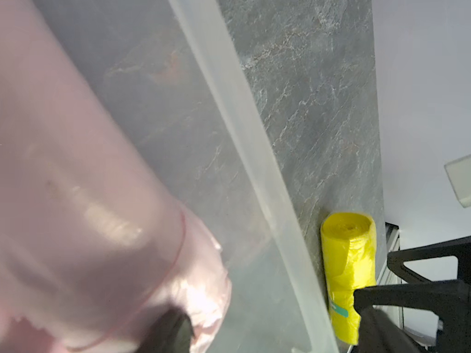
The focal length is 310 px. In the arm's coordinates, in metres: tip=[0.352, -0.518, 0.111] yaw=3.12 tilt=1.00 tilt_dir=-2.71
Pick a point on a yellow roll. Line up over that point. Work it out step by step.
Yellow roll: pixel (346, 228)
Spot straight below the gripper: (226, 306)
Offset right in the picture ≈ 0.205 m
Offset up in the picture ≈ -0.038 m, ignoring height (the point only appears above the landing spot because of the viewpoint)
Picture right, in the arm's axes = (cos(yaw), sin(yaw)) = (cos(3.12), sin(3.12)) = (-1.000, 0.022)
Picture up, in the arm's axes = (-sin(yaw), cos(yaw)) = (-0.022, -1.000)
Move = offset right × picture right + offset up × picture up = 0.205 × (-1.000, 0.022) + (-0.038) × (-0.022, -1.000) = (-0.204, 0.043) m
Goal = tip + move = (0.352, -0.518) + (-0.204, 0.043) = (0.148, -0.475) m
Distance to move = √((-0.204)² + 0.043²) = 0.208 m
Lined up to begin with (within 0.02 m)? 0.208 ≥ 0.02, so no
